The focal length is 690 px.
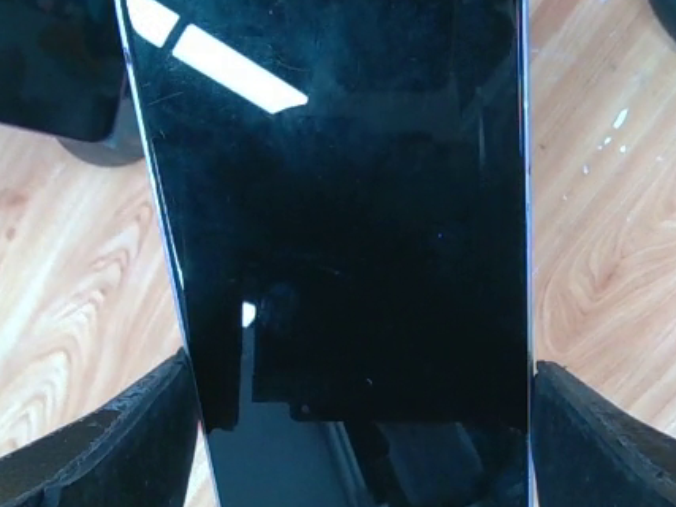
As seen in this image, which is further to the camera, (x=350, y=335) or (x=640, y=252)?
(x=640, y=252)

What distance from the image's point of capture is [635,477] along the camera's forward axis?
0.086 m

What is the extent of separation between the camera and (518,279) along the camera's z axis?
130 millimetres

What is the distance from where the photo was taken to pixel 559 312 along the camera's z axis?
0.305 metres

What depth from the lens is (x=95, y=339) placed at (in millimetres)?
393

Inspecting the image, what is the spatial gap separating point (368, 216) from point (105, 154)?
29.4cm

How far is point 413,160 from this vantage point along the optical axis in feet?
0.412

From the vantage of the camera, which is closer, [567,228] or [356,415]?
[356,415]

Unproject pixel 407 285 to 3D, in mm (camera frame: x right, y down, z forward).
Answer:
(14, 6, 132)

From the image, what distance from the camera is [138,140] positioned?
0.376 meters

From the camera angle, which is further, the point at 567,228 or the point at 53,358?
the point at 53,358

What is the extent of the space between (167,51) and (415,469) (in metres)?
0.096

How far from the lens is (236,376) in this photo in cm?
13.9

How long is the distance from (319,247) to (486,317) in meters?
0.035

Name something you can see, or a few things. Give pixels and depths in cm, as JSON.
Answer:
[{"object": "phone", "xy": [339, 221], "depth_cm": 12.9}]

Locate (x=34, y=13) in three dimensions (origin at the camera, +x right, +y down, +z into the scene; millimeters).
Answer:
(-128, -101, 300)

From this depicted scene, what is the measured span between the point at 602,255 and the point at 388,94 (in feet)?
0.688

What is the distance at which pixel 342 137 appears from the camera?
0.412ft
